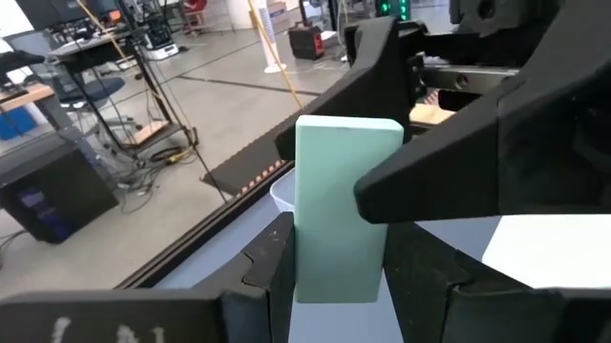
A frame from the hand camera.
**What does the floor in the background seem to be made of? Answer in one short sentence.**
The floor seems to be made of concrete.

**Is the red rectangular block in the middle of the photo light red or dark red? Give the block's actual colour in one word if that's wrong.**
Green

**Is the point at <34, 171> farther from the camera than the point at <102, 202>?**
No.

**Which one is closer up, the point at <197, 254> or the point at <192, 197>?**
point at <197, 254>

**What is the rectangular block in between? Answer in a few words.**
The black gripper fingers

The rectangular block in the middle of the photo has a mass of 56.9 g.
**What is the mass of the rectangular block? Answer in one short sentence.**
The block has a mass of 56.9 g.

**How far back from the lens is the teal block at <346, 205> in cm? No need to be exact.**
9

